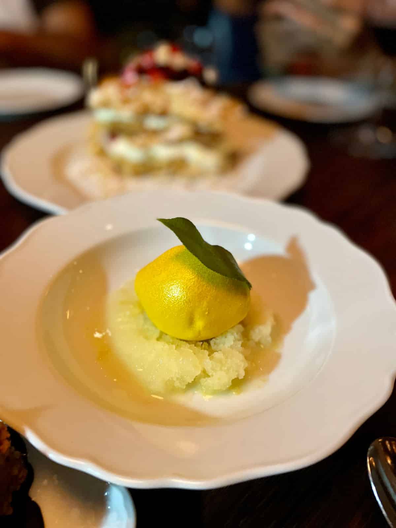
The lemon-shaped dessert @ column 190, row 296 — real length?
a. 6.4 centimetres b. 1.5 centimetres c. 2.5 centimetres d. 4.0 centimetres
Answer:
a
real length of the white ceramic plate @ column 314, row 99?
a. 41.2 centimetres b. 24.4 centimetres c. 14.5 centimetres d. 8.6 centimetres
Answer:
c
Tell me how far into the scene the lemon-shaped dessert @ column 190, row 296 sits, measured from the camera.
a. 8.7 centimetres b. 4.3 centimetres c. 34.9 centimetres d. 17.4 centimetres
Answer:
c
